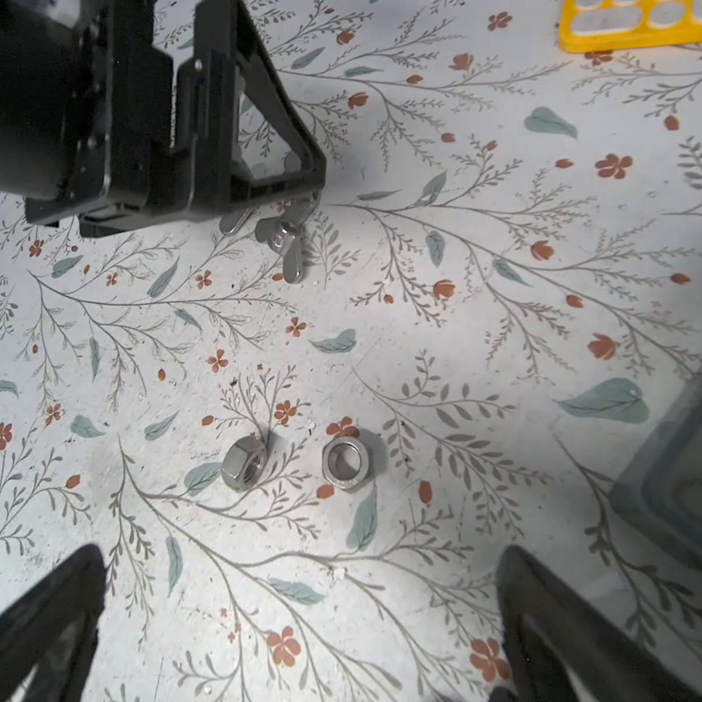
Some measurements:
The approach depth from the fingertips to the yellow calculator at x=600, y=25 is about 23 cm.
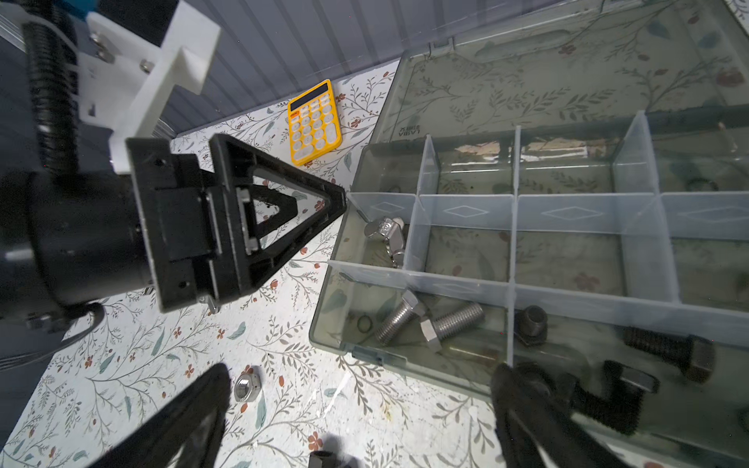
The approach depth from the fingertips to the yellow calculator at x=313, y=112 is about 39 cm.
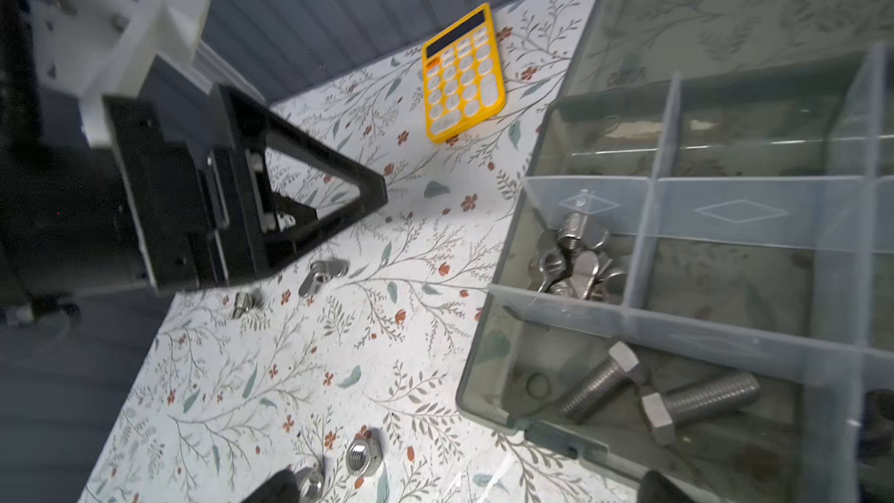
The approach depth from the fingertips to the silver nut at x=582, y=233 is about 14 cm.
